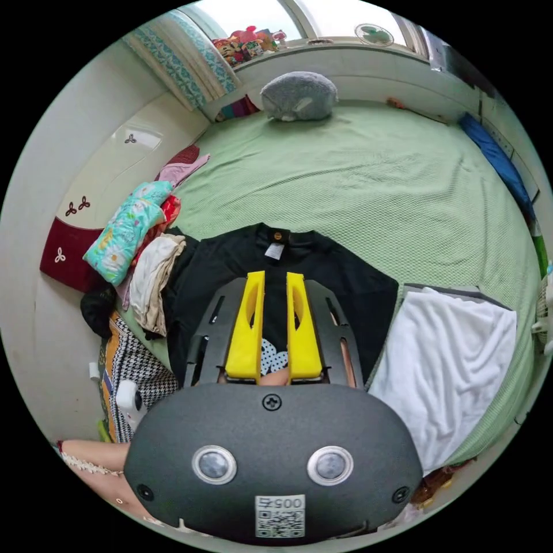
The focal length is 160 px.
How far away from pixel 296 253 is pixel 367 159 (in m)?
0.403

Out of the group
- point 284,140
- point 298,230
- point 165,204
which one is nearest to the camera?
point 298,230

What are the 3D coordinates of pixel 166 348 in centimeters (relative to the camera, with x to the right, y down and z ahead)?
(-36.4, 22.3, 42.1)

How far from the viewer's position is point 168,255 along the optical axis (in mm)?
419

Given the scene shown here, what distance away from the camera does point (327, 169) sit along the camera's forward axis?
0.404 metres

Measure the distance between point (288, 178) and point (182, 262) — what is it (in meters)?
0.407

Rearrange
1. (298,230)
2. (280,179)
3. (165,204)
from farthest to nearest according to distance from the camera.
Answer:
(165,204) > (280,179) > (298,230)

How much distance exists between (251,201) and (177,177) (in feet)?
2.232

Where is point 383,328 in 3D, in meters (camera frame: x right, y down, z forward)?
(0.184, 0.085, 0.235)

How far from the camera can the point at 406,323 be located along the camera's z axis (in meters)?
0.196

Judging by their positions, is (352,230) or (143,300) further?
(143,300)

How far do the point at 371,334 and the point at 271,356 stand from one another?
194 mm

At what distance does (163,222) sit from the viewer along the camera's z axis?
1.951 ft

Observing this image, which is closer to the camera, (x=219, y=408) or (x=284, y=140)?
(x=219, y=408)

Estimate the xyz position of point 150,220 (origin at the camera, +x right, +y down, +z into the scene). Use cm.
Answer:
(-54.0, -25.0, 52.5)

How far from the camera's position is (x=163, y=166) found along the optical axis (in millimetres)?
735

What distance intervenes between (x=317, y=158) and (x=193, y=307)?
59.6 centimetres

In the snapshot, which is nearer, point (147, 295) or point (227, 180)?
point (147, 295)

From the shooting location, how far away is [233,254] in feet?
1.311

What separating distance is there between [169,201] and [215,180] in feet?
0.962

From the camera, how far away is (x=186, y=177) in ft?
2.345

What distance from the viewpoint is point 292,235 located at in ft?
1.160

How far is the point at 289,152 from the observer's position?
1.607 feet
